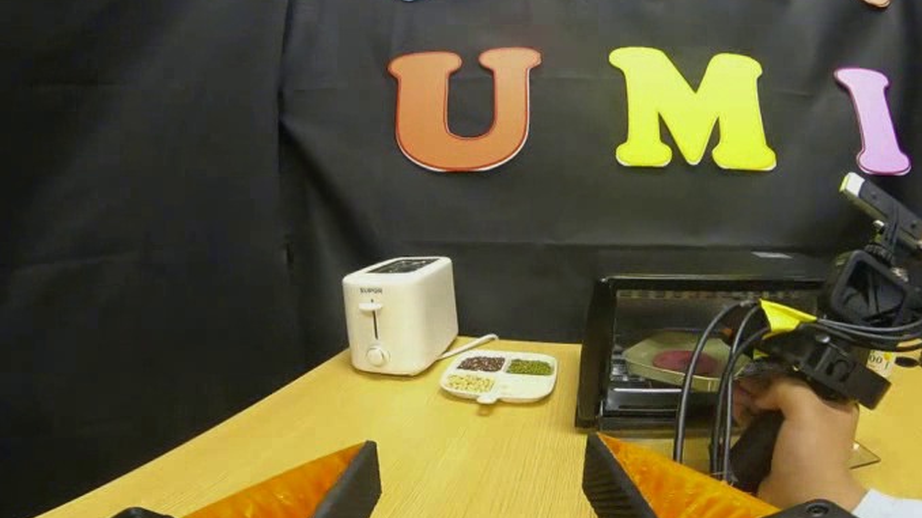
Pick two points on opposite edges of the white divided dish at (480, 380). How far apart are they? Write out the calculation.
True span ≈ 15.1 cm
Edge pixels: (439, 377), (555, 377)
Apparent span = 555 − 439 = 116 px
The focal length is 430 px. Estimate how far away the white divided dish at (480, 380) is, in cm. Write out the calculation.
Distance from the camera = focal length × true span / apparent span = 430 × 15.1 / 116 = 56.0 cm
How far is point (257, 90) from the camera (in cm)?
72.5
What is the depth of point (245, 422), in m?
0.43
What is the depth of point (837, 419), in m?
0.17
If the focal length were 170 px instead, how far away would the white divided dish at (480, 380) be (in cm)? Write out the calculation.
Distance from the camera = focal length × true span / apparent span = 170 × 15.1 / 116 = 22.1 cm
